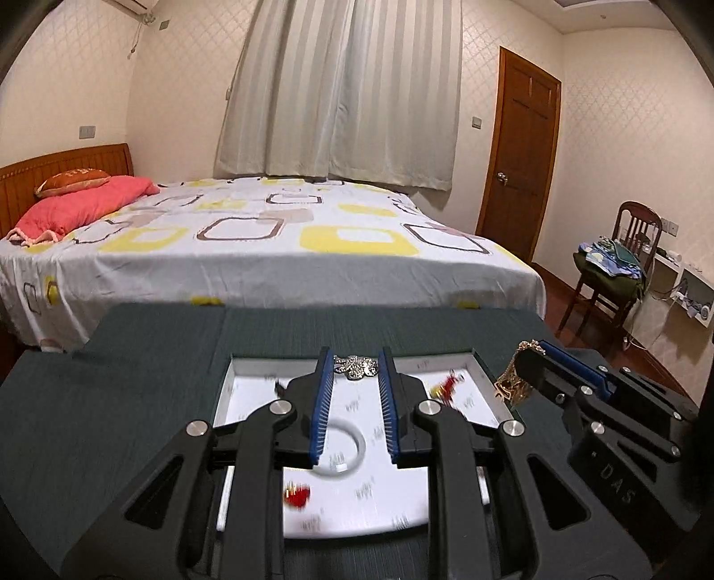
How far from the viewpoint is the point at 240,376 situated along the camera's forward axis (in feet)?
1.022

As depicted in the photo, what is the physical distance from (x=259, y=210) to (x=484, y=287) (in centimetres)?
72.3

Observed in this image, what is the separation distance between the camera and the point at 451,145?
1742 mm

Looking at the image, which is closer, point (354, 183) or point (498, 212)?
point (354, 183)

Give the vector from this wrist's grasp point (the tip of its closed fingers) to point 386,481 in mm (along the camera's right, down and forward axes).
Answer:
(29, 149, 84)

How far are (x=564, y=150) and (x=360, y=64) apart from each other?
2.006 meters

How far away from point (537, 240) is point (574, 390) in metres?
2.915

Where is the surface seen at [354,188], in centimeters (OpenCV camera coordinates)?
(-1.3, -57.7, 152.4)

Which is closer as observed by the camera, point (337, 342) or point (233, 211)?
point (337, 342)

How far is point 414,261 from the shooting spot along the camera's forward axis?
0.552m

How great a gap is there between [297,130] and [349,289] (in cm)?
147.8

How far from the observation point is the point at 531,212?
2149 millimetres

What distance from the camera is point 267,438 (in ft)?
0.207

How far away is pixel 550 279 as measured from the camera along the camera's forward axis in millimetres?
2196

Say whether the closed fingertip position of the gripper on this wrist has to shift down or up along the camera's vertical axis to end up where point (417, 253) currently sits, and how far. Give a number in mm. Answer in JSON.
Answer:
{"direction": "up", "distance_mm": 109}

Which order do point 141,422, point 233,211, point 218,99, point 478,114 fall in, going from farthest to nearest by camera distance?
point 478,114 → point 218,99 → point 233,211 → point 141,422

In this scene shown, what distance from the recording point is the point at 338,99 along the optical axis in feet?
4.920

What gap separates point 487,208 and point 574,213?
2.966 feet

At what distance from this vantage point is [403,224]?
84.4 cm

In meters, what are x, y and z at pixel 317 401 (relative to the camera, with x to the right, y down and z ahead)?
(-0.013, 0.037, 0.084)

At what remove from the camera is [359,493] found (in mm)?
201

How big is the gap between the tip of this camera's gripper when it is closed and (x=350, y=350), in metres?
0.291

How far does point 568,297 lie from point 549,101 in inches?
73.15

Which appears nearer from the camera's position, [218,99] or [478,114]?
[218,99]

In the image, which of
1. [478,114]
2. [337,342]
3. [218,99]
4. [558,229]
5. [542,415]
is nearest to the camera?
[542,415]

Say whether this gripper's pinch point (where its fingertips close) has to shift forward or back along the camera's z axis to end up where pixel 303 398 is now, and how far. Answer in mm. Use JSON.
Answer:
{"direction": "back", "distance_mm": 45}

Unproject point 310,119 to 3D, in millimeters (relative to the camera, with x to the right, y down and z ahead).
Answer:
(-296, -1101, 1531)
